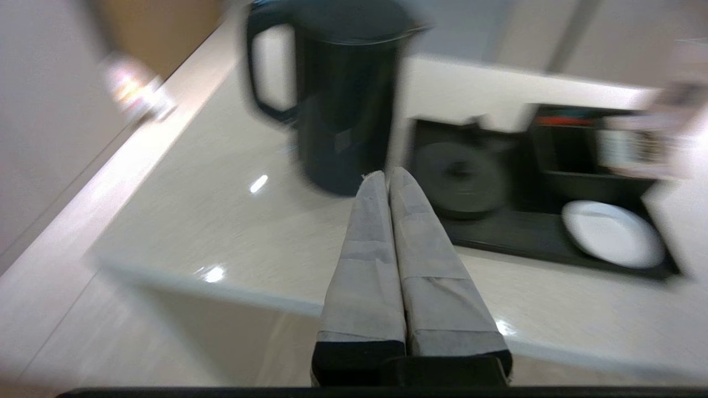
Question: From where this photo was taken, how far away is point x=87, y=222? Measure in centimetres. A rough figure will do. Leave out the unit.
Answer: 140

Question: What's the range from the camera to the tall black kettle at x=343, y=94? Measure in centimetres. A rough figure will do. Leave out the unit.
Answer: 37

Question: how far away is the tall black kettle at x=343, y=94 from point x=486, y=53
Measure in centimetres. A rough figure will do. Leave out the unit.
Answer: 173

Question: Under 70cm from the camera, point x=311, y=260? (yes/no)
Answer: Yes

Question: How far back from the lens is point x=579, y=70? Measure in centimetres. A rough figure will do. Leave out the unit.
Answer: 183

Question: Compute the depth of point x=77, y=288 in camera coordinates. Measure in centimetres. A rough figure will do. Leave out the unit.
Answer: 126

